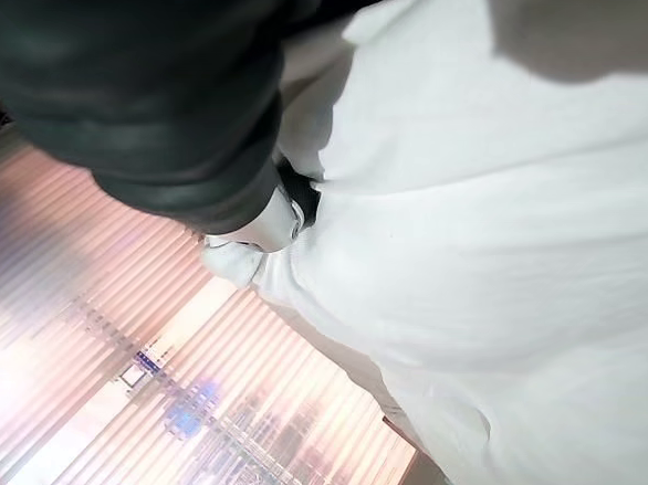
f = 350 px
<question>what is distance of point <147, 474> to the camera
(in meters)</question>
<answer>Looks like 1.008m.</answer>
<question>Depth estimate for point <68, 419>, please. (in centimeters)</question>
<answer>Roughly 99.6cm from the viewpoint.</answer>
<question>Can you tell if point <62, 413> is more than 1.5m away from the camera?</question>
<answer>No</answer>
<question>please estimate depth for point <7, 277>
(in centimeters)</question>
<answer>Approximately 105.9cm.</answer>
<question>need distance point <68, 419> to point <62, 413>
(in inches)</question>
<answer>I get 0.9in.</answer>
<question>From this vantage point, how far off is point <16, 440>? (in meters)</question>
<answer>I'd estimate 0.940m.</answer>
